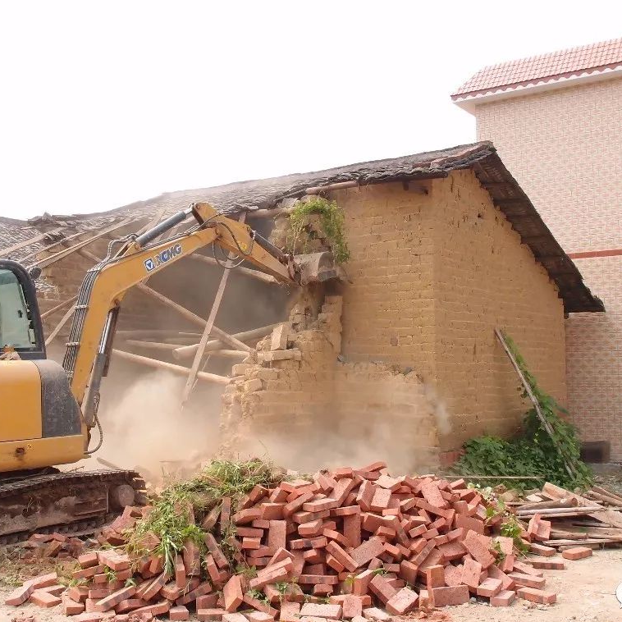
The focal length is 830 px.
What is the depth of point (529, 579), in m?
6.617
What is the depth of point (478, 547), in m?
6.836
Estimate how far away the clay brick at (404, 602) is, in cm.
615.6
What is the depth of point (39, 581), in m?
6.727
